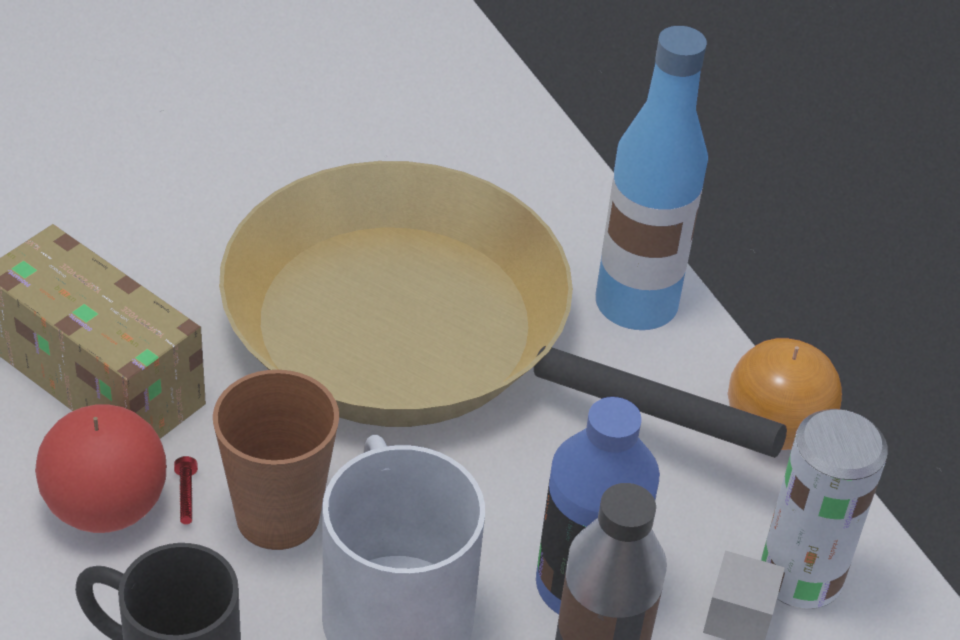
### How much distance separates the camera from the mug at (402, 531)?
3.8 ft

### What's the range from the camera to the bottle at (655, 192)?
4.0 ft

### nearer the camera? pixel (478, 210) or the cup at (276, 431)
The cup at (276, 431)

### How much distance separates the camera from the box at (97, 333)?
3.9 ft

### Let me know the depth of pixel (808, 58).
8.4 ft

